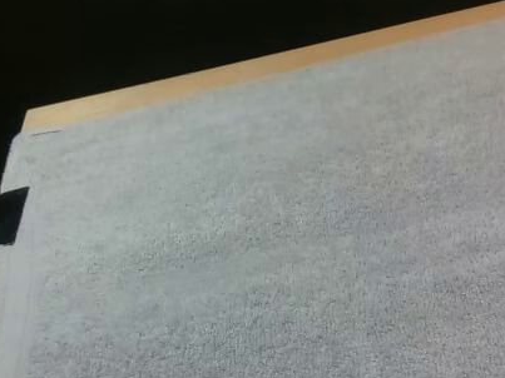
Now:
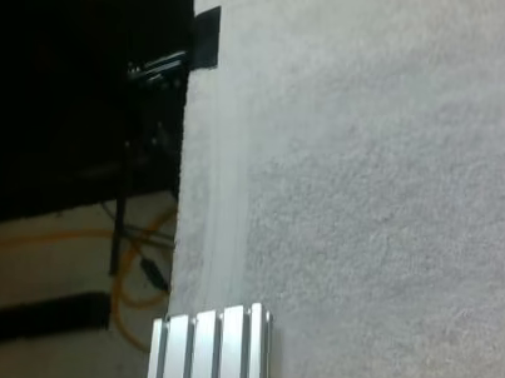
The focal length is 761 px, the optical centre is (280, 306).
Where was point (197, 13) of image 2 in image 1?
[2, 191]
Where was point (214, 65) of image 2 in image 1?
[11, 242]
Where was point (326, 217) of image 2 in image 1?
out of view
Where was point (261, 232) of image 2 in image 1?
out of view
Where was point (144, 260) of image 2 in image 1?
out of view
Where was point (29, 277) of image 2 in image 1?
out of view
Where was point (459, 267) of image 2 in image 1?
out of view
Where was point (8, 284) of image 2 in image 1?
out of view
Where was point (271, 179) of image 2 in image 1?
[56, 360]
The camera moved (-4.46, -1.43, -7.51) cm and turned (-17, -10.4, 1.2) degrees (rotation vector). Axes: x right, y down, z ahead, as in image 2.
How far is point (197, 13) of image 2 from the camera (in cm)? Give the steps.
Match in image 1: (2, 191)
Lens distortion: small
With the camera's turn undone = (2, 191) rotated by (17, 10.4, -1.2) degrees = (129, -41)
Parallax in x = 129 - 197 = -68 px
Pixels from centre = 129 - 280 = -151 px
Depth = (focal length · move right - pixels from centre · move ahead) / parallax = (761 · (-4.46) - (-151) · (-7.51)) / (-68) = (-3394.06 - 1134.01) / (-68) = -4528.07 / (-68) = 66.6 cm
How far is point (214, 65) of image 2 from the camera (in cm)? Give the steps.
Match in image 1: (11, 242)
Lens distortion: small
With the camera's turn undone = (11, 242) rotated by (17, 10.4, -1.2) degrees = (143, 15)
Parallax in x = 143 - 214 = -71 px
Pixels from centre = 143 - 280 = -137 px
Depth = (focal length · move right - pixels from centre · move ahead) / parallax = (761 · (-4.46) - (-137) · (-7.51)) / (-71) = (-3394.06 - 1028.87) / (-71) = -4422.93 / (-71) = 62.3 cm
